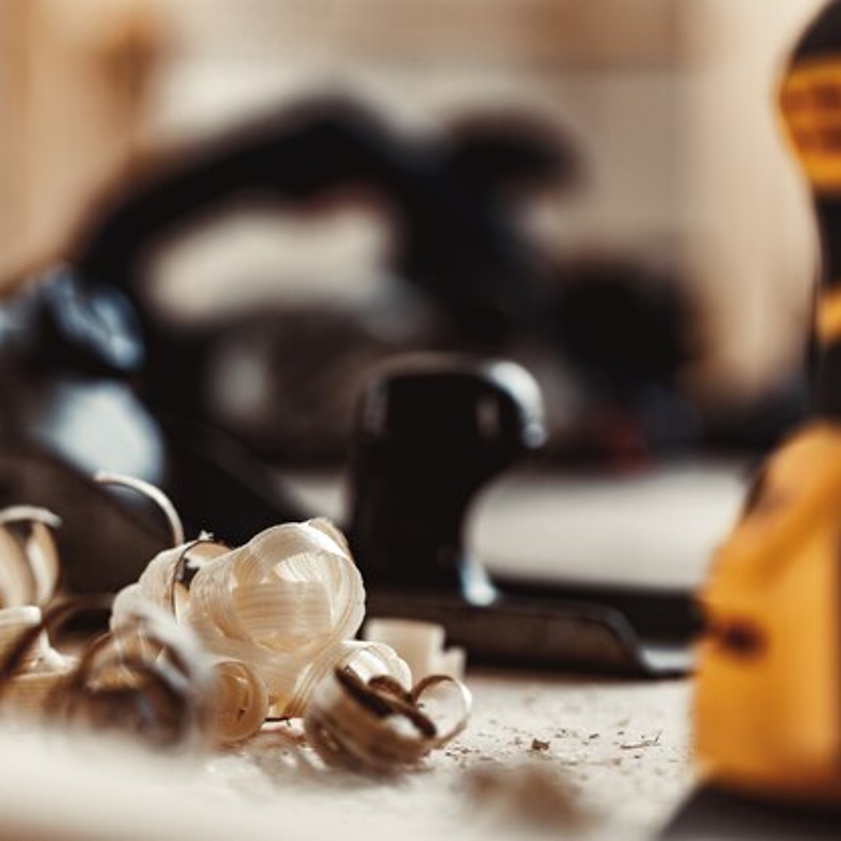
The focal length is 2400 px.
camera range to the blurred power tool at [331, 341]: 115.5 centimetres
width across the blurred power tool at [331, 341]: 16.8 centimetres
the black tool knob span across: 3.2 centimetres
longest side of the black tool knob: 5.8 centimetres
